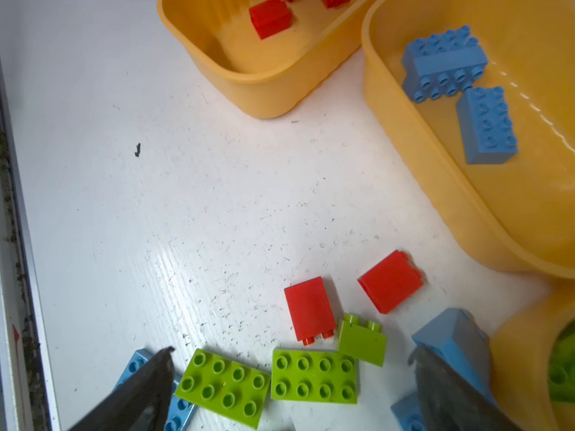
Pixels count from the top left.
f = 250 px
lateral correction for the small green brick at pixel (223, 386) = left
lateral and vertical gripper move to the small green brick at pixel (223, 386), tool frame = 51 mm left, 98 mm down
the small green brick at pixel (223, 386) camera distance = 183 mm
